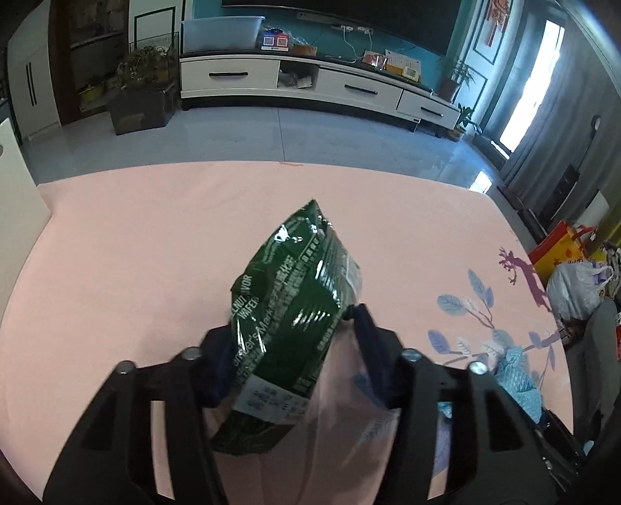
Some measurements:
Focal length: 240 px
Prompt: How far off is point x=358, y=155 from whoever took this picture, in cm?
Response: 109.7 cm.

Prompt: depth of point x=437, y=278
Report lengths in cm.
Response: 16.4 cm.

Prompt: I want to know how far the green wrapper at pixel x=295, y=311 is from the camera. Report lengths in cm.
Response: 9.3 cm.

Prompt: If you stretched a string from the green wrapper at pixel x=295, y=311 straight to point x=437, y=278, how long would it be, in cm?
Response: 12.9 cm.

